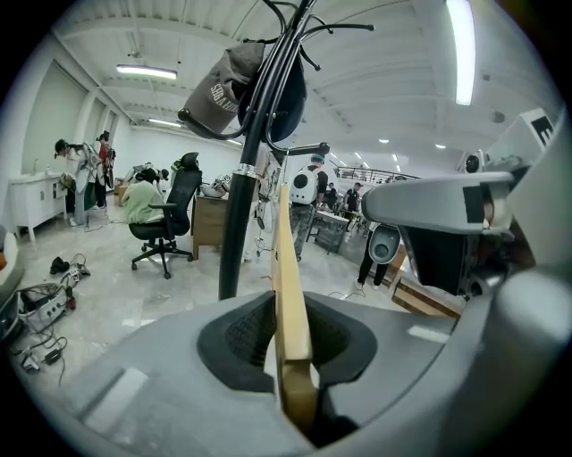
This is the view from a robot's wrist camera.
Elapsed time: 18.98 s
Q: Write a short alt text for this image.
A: Wide-angle gripper view of a black stand holding caps in a large, white-walled workspace.
Q: Quick one: depth of pixel x=196, y=126 (cm)?
A: 17.5 centimetres
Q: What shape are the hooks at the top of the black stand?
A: The hooks are curved, bending outward from the pole.
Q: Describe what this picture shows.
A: A fisheye view from a gripper shows a black coat stand with caps hanging on it in a bright white workshop, with people, an office chair and equipment in the background.
Q: Checking: how far is pixel x=357, y=148 from my camera right now (cm)?
A: 321.7 centimetres
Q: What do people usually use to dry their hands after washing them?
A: A towel
Q: Which is at a greater distance from the camera, pixel x=215, y=240 or the coat stand at x=246, y=188?
A: Pixel x=215, y=240
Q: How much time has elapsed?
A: The elapsed time is 18.98 s.
